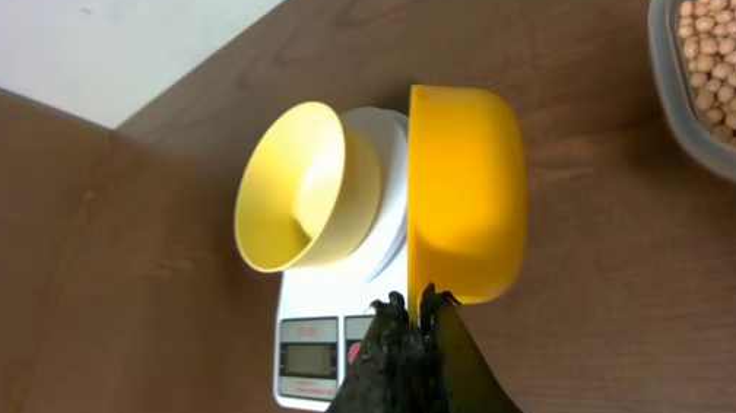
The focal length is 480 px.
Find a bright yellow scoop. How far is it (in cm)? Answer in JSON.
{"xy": [466, 242], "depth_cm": 10.8}
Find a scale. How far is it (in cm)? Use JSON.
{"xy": [329, 294], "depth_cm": 34.4}
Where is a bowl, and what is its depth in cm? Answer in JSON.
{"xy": [310, 181], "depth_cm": 36.7}
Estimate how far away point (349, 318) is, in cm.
32.5
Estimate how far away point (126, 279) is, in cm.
66.6
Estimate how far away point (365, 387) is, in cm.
6.7
